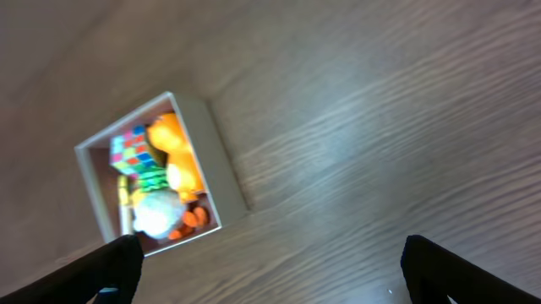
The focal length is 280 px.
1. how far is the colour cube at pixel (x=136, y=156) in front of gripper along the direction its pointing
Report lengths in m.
0.291
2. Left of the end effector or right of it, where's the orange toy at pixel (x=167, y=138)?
left
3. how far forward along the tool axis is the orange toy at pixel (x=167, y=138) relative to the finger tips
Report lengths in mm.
299
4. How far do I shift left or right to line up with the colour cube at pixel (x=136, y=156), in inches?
left: 7.7
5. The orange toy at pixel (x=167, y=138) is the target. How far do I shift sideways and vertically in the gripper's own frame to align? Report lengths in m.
left: 0.149, down: 0.078
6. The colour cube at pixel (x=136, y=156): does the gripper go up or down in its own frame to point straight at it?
down
